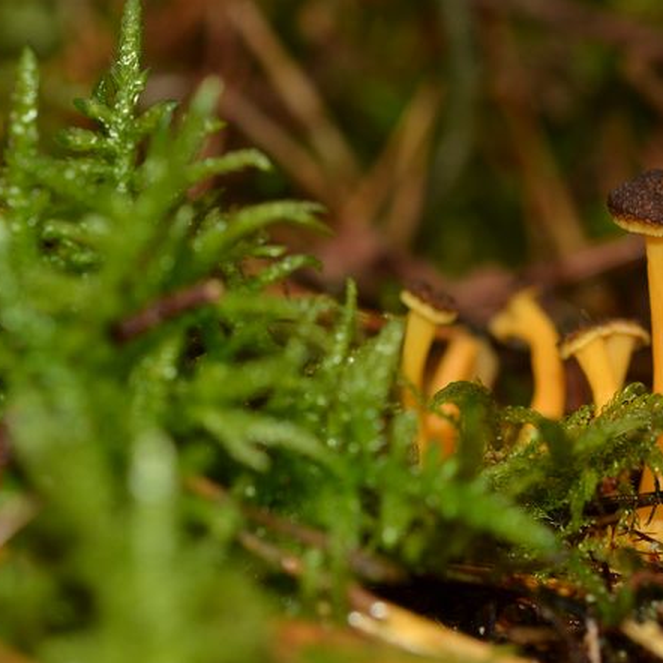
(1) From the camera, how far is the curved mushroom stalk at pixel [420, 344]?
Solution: about 20.4 centimeters
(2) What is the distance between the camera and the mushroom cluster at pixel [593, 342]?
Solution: about 19.9 centimeters
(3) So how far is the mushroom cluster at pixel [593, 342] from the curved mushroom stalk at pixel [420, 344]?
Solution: about 2.2 centimeters
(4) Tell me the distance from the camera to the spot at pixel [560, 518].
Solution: about 18.4 centimeters
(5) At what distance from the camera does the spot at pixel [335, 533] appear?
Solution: about 16.4 centimeters
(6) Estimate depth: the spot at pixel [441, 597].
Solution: about 17.5 centimeters
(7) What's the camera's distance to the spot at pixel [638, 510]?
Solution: about 18.8 centimeters
